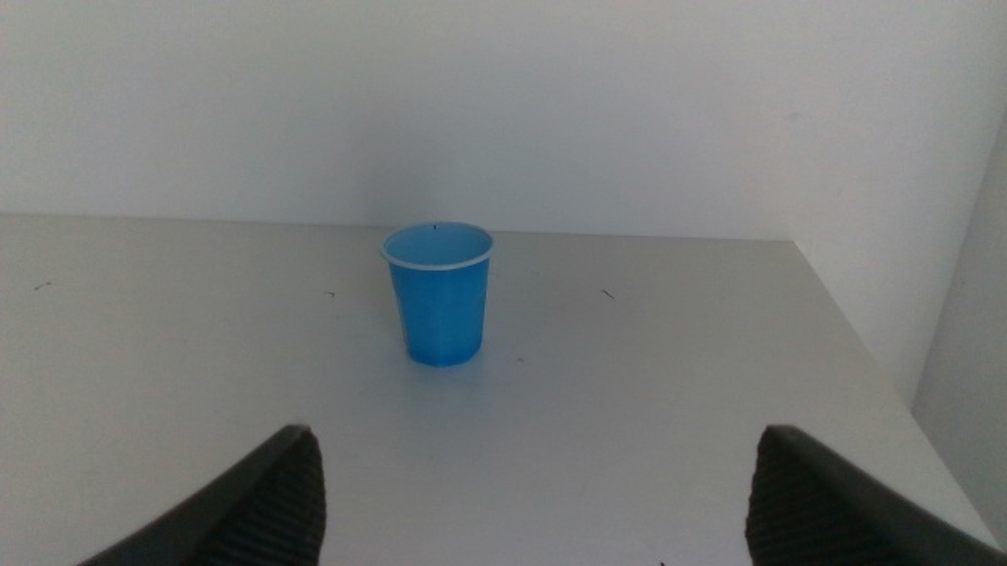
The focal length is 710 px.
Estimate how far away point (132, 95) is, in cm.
63.3
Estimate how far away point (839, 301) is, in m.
0.643
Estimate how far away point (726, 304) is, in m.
0.525
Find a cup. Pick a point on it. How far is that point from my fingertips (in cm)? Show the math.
Where the fingertips would meet: pixel (537, 478), depth: about 11.9 cm
Cup: pixel (438, 294), depth: about 41.4 cm
Ahead = object depth - fingertip depth = 41.4 - 11.9 = 29.5 cm
Right of the fingertips: about -3.9 cm
Down from the fingertips: about -2.7 cm
Straight-line distance = sqrt(ahead^2 + right^2 + down^2) = sqrt(29.5^2 + (-3.9)^2 + (-2.7)^2) = 29.9 cm
